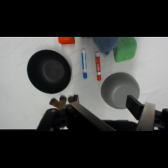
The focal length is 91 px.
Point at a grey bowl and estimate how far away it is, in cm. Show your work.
Location: (120, 90)
Edges: (105, 101), (133, 78)
Size in pixels = √((133 - 105)² + (101 - 78)²) = 36 px
True size ≈ 16.2 cm
Distance = focal length · true size / size in pixels = 91 · 16.2 / 36 = 41.0 cm
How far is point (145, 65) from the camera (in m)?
0.407
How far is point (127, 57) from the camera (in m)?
0.377
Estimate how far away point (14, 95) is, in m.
0.466
